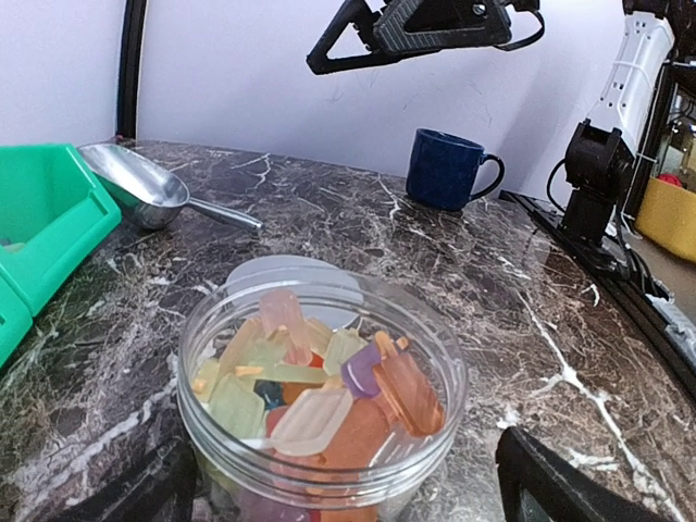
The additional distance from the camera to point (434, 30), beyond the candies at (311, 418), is 7.5 centimetres.
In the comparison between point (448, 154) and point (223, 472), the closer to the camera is point (223, 472).
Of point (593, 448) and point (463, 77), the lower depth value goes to point (593, 448).
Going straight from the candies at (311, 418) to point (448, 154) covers 38.8 centimetres.
